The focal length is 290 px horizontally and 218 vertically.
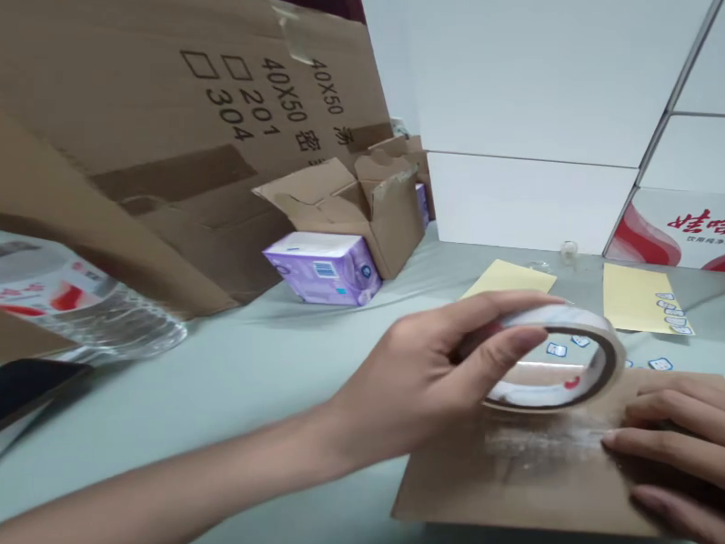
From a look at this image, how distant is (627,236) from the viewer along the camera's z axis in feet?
1.270

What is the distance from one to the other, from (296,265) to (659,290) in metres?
0.556

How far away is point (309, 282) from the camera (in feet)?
1.543

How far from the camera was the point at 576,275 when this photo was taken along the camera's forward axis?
41.0cm

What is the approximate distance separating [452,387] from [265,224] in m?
0.491

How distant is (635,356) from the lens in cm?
25.8

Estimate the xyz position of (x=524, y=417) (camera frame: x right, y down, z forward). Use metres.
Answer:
(0.091, 0.121, 0.153)

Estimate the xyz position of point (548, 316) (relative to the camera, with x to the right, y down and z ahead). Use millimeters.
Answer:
(76, 26, 109)

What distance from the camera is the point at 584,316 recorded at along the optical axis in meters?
0.103

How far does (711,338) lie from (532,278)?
0.953ft

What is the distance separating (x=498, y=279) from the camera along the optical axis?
0.445 m

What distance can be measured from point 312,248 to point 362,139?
424mm

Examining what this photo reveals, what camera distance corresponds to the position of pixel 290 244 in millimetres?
462

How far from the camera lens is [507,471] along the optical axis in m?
0.133

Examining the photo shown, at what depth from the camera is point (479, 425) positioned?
161mm

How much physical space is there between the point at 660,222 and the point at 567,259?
18.3 centimetres

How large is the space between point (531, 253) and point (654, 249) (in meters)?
0.241

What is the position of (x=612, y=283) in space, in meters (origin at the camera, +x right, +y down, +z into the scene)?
(0.403, 0.023, 0.376)
